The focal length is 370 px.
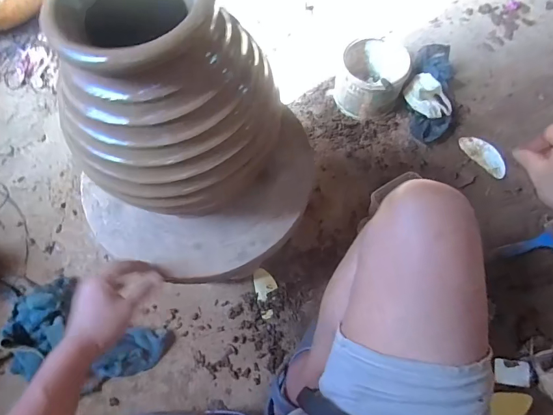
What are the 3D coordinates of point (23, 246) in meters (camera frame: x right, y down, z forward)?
(-0.596, 0.091, 0.878)

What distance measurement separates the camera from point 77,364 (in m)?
0.42

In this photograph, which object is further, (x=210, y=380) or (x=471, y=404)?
(x=210, y=380)

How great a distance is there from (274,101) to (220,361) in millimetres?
550

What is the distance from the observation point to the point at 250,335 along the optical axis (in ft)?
2.59

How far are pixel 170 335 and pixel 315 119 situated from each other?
654 mm

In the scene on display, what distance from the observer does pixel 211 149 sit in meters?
0.44

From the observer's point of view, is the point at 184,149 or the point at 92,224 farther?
the point at 92,224

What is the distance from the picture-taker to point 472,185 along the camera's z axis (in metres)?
0.91

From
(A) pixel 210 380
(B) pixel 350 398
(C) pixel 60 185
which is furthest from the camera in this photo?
(C) pixel 60 185

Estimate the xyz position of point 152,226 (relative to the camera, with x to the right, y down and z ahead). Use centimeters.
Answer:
(-20.5, 3.1, 61.5)

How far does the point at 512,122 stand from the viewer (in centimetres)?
106.7

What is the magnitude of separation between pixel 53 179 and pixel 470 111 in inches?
44.06

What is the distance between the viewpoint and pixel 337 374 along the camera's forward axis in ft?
1.56

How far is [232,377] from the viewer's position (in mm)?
759

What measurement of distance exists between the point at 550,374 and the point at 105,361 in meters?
0.85

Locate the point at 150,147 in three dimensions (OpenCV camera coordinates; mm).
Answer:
(-143, -69, 424)

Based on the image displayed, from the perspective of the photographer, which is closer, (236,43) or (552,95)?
(236,43)

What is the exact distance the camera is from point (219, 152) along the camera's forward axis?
1.468ft

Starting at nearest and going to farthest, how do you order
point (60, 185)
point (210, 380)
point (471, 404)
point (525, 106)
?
point (471, 404) → point (210, 380) → point (60, 185) → point (525, 106)

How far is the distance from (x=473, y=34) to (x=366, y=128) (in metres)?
0.53

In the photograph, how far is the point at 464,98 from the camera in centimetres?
101.0

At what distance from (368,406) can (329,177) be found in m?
0.58
